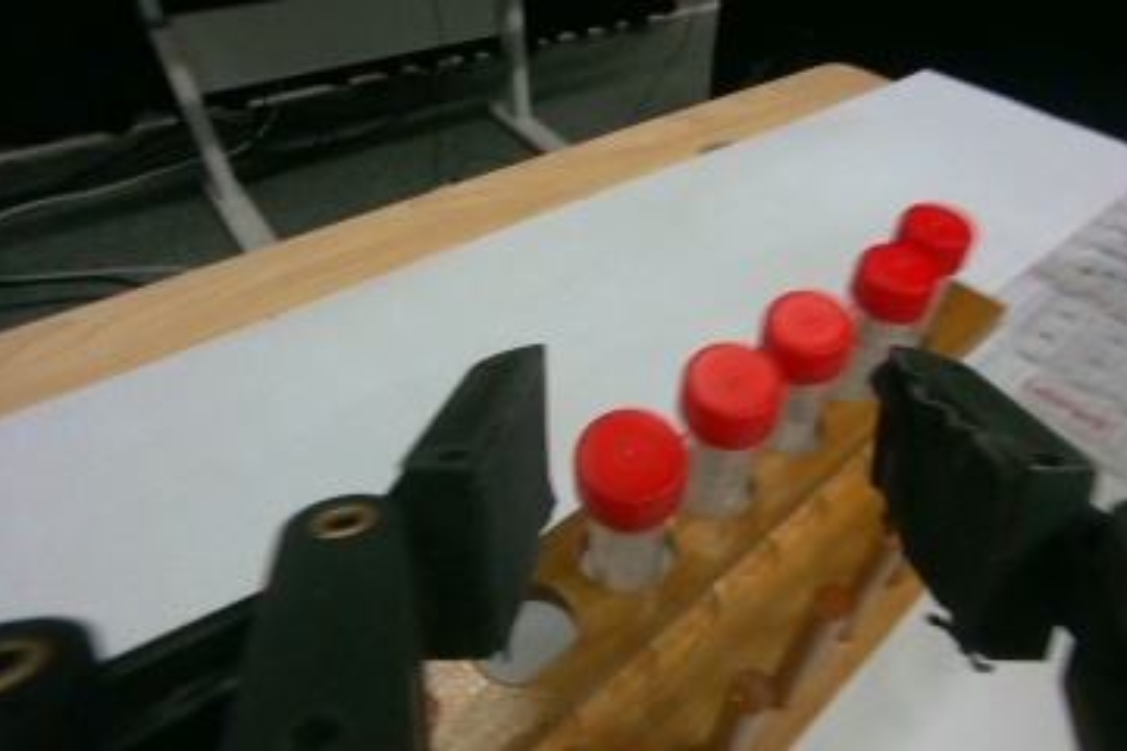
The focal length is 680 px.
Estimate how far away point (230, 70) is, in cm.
141.5
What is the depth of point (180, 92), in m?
1.323
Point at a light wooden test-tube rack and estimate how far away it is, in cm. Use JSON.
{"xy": [658, 621], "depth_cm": 15.1}
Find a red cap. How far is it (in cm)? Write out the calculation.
Location: (630, 458)
Edge pixels: (632, 411), (632, 530)
Apparent span = 530 - 411 = 119 px
Actual span: about 2.3 cm
Depth = focal length * actual span / apparent span = 680 * 2.3 / 119 = 13.1 cm
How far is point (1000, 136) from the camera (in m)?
0.538
